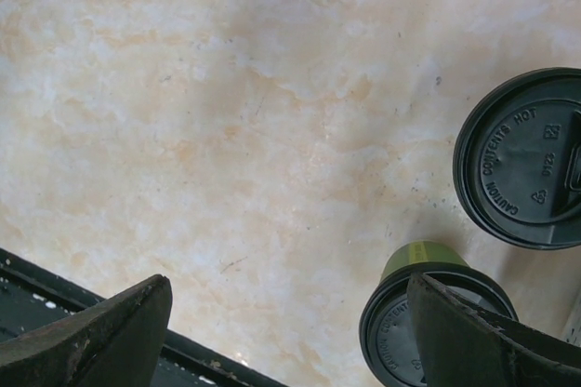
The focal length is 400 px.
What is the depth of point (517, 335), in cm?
8.9
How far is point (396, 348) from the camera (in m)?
0.232
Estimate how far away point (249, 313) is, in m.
0.382
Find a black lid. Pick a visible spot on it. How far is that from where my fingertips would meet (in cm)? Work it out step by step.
Where the fingertips would meet: pixel (288, 281), depth: about 14.9 cm
Black lid: pixel (555, 166), depth: about 19.1 cm
Forward = object depth - fingertip depth = 19.1 - 14.9 = 4.2 cm
Right of the fingertips: about 12.6 cm
Down from the fingertips: about -4.9 cm
Straight-line distance = sqrt(forward^2 + right^2 + down^2) = sqrt(4.2^2 + 12.6^2 + (-4.9)^2) = 14.2 cm
